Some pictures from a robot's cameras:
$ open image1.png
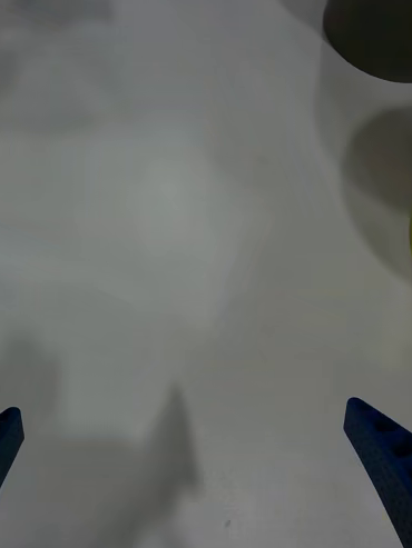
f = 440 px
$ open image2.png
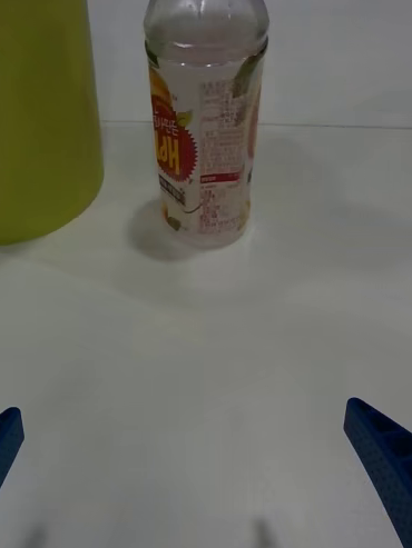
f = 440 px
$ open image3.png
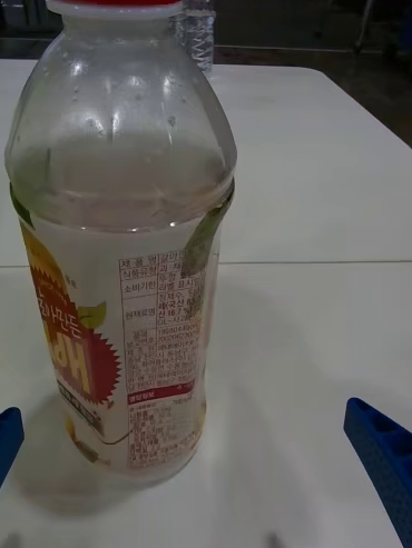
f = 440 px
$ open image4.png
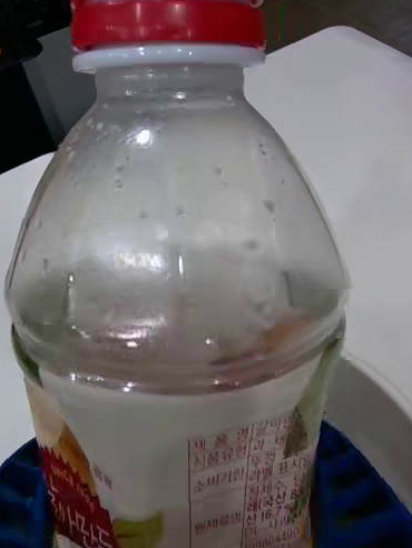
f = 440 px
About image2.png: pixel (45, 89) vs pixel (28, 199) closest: pixel (45, 89)
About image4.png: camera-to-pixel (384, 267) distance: 53 cm
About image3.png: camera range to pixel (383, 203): 44 cm
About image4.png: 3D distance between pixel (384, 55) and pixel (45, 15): 75 cm
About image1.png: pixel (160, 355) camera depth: 32 cm
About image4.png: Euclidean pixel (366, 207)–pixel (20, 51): 81 cm
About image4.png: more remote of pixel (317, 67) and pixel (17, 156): pixel (17, 156)
